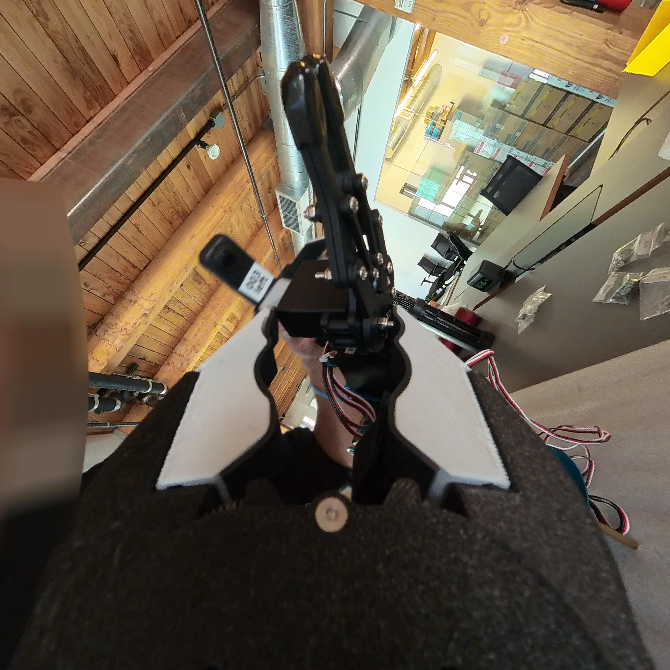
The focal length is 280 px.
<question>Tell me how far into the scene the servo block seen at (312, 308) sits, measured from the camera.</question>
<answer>The scene depth at the servo block seen at (312, 308) is 0.4 ft.</answer>
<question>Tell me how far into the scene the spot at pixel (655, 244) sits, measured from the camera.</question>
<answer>The scene depth at the spot at pixel (655, 244) is 1.0 ft.</answer>
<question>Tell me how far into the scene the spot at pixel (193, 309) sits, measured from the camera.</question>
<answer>The scene depth at the spot at pixel (193, 309) is 11.8 ft.</answer>
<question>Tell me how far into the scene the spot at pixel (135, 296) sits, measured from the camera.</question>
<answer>The scene depth at the spot at pixel (135, 296) is 8.4 ft.</answer>
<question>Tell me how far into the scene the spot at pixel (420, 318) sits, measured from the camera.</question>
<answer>The scene depth at the spot at pixel (420, 318) is 2.0 ft.</answer>
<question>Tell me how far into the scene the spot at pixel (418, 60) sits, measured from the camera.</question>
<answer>The scene depth at the spot at pixel (418, 60) is 11.4 ft.</answer>
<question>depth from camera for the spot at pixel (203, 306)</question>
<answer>The range from the camera to the spot at pixel (203, 306) is 12.3 ft.</answer>
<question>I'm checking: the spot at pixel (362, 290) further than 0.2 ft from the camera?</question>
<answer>Yes.</answer>
